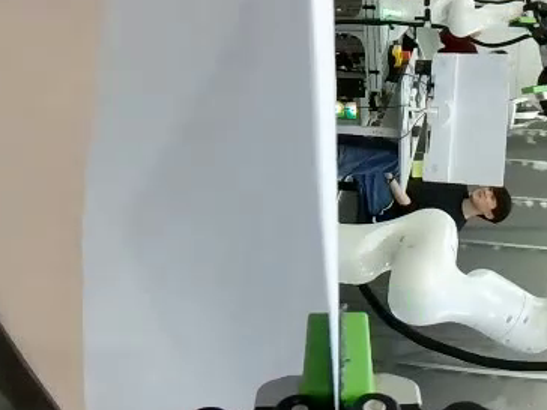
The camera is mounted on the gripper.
Query: Check if the spot at pixel <486, 232> is closer to camera than the spot at pixel <248, 343>. Return a boolean.
Result: false
Query: what depth is the spot at pixel <406, 62> at
Result: 2465 millimeters
Query: Estimate the distance that separates the spot at pixel <406, 62> and the spot at pixel <0, 192>.
Result: 2396 millimeters
Query: Need the farther of the spot at pixel <353, 102> and the spot at pixel <68, 314> from the camera.
Result: the spot at pixel <353, 102>
Query: Pick the nearer of the spot at pixel <0, 192> and the spot at pixel <218, 391>.
Result: the spot at pixel <218, 391>
